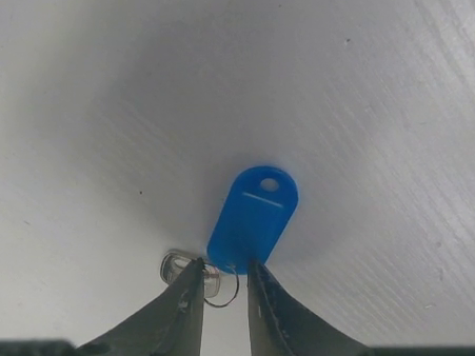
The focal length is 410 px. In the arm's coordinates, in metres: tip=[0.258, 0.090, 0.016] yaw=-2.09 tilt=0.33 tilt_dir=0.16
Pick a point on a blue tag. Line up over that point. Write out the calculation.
Blue tag: at (261, 202)
Where the gripper would land: (226, 262)
Error right in the image ≈ 0.011 m
Error up in the image ≈ 0.028 m
Image right, in the arm's axes = (cos(yaw), sin(yaw)) = (cos(-2.09), sin(-2.09)) = (-0.496, -0.868)
Image up, in the arm's axes = (-sin(yaw), cos(yaw)) = (0.868, -0.496)
Move = error right × image right + error up × image up = 0.011 × (-0.496, -0.868) + 0.028 × (0.868, -0.496) = (0.019, -0.023) m
Target = tip + move = (0.258, 0.090) + (0.019, -0.023) = (0.277, 0.067) m
Length of the move = √(0.019² + (-0.023)²) = 0.030 m
Lined up already (within 0.02 m)? 0.030 ≥ 0.02, so no
